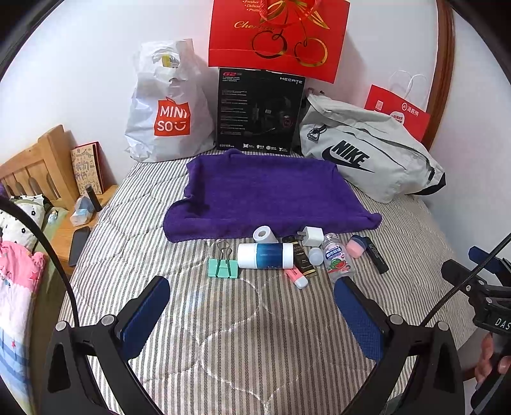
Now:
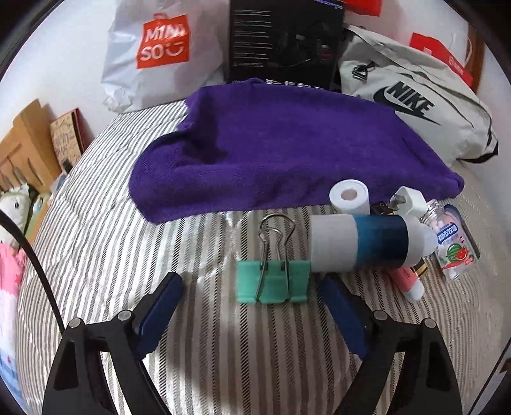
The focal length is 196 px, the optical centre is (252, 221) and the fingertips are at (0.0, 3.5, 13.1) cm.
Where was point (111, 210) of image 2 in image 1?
[147, 233]
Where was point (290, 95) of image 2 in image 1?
[254, 163]
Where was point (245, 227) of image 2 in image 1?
[215, 246]
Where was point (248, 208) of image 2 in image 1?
[216, 238]
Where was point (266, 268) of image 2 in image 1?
[220, 262]
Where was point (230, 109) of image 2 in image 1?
[214, 175]
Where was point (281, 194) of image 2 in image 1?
[231, 232]
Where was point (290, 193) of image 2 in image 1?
[236, 232]
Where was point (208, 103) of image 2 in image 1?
[201, 171]
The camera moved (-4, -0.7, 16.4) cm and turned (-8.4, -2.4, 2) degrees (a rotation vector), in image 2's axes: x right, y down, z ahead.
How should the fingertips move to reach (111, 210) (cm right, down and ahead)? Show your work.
In image 1: (147, 233)
Lens distortion: too large to triangulate
Estimated depth ≈ 14.4 cm
Right of the camera ≈ -12.7 cm
Down from the camera ≈ -1.0 cm
From the fingertips = (right, down, depth) - fingertips = (-12.7, -1.0, 14.4) - (0.0, 3.5, 13.1) = (-12.7, -4.5, 1.3) cm
If I closed now, would that point be between the fingertips? no
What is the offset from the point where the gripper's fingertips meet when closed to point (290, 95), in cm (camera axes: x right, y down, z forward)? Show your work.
In image 1: (254, 163)
Lens distortion: too large to triangulate
Estimated depth ≈ 24.9 cm
Right of the camera ≈ 5.7 cm
Down from the camera ≈ -19.1 cm
From the fingertips = (right, down, depth) - fingertips = (5.7, -19.1, 24.9) - (0.0, 3.5, 13.1) = (5.7, -22.6, 11.8) cm
If I closed now, would that point be between the fingertips? no
